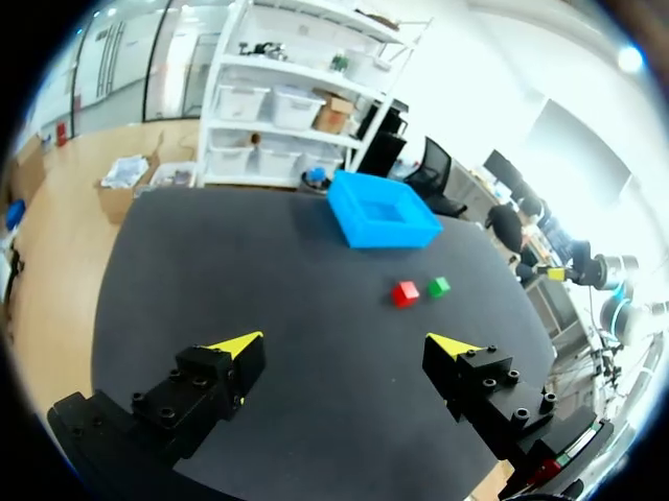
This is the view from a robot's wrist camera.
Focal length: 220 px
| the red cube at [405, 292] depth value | 35.0 cm |
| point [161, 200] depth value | 28.2 cm |
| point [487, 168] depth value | 261.2 cm |
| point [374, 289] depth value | 36.6 cm |
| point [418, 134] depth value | 210.3 cm |
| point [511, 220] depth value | 134.3 cm |
